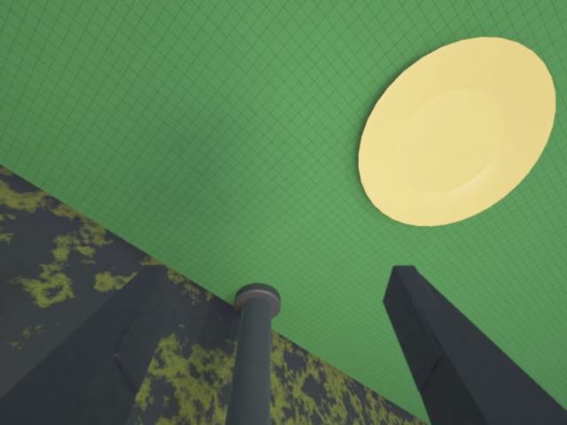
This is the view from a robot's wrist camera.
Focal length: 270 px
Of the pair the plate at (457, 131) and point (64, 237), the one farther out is point (64, 237).
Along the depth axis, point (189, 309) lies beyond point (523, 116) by sixteen centimetres.
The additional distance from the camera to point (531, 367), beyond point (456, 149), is twenty-eight centimetres.
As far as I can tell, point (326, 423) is fifty-eight centimetres from the camera.
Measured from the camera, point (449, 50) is thirty-one centimetres away.
